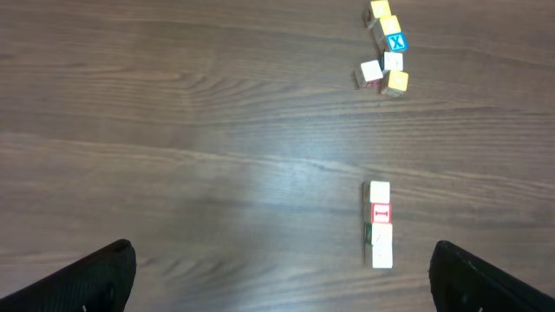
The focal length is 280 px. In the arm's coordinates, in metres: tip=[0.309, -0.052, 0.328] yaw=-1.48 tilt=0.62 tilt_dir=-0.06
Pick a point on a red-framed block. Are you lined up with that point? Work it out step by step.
Red-framed block: pixel (382, 209)
Going straight down, the gripper lands at: (253, 213)
Error right in the image ≈ 0.188 m
Error up in the image ≈ 0.008 m
Image right, in the arm's axes = (cos(yaw), sin(yaw)) = (cos(-1.48), sin(-1.48)) = (0.091, -0.996)
Image up, in the arm's axes = (-sin(yaw), cos(yaw)) = (0.996, 0.091)
Move = error right × image right + error up × image up = 0.188 × (0.091, -0.996) + 0.008 × (0.996, 0.091) = (0.025, -0.187) m
Goal = tip + move = (0.309, -0.052) + (0.025, -0.187) = (0.334, -0.239) m
Length of the move = √(0.025² + (-0.187)²) = 0.189 m
Lined up (within 0.02 m)? 0.189 ≥ 0.02, so no
